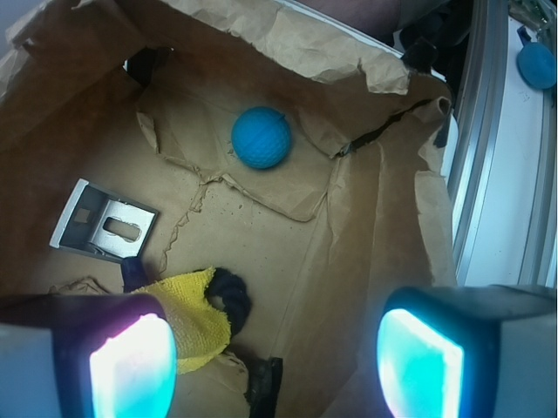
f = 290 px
Q1. i need the depth for the spot at (254, 353)
A rough figure will do. Don't use digits.
A1. twenty centimetres

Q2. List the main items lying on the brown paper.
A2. a dimpled ball, a metal bracket, a yellow cloth item with a dark loop

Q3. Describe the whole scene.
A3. The camera looks down onto creased, torn brown paper with a few small objects resting on it. Two gripper fingers with glowing cyan tips come in at the bottom corners. A pale surface with metal rails runs along the right side.

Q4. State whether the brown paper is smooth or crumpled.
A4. crumpled and torn

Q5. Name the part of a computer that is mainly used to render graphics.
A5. the GPU (graphics card)

Q6. How far is the matte blue ball at (261, 138) from me, looking through this camera? A rough figure will do. Don't use digits.
A6. nineteen centimetres

Q7. So how far away from us is the spot at (234, 318) in this picture? A rough figure will do. Don't use digits.
A7. nineteen centimetres

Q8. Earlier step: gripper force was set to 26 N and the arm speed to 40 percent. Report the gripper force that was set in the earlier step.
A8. 26 N

